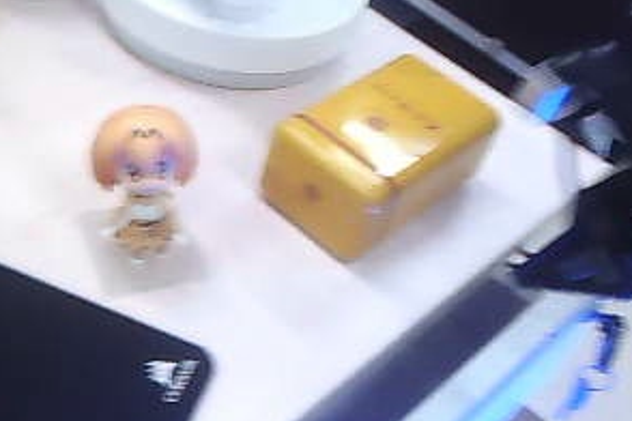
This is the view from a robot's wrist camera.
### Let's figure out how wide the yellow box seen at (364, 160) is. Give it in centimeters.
about 8.8 cm

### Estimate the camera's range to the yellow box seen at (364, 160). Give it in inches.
about 22.1 in

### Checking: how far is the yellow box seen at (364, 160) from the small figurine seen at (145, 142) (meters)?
about 0.141 m

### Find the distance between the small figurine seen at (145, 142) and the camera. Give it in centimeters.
about 49.1 cm

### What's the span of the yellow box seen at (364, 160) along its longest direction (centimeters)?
about 14.1 cm

